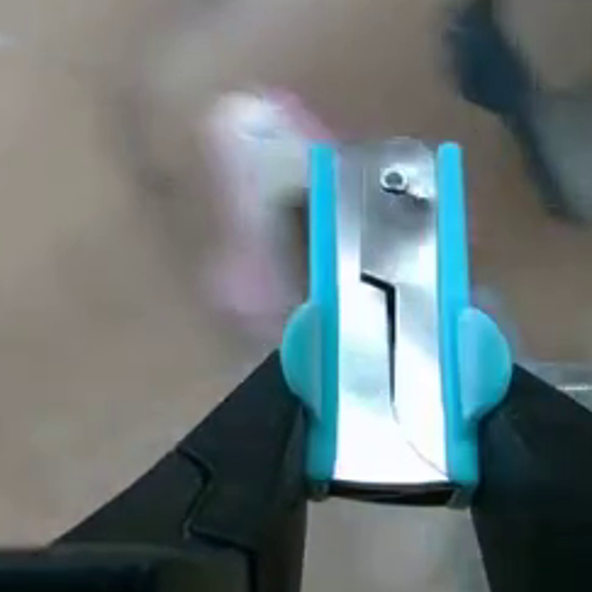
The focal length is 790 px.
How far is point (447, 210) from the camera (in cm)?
9.6
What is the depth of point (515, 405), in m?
0.086
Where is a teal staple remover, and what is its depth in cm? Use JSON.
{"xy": [395, 361], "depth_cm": 9.1}
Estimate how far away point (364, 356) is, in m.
0.091
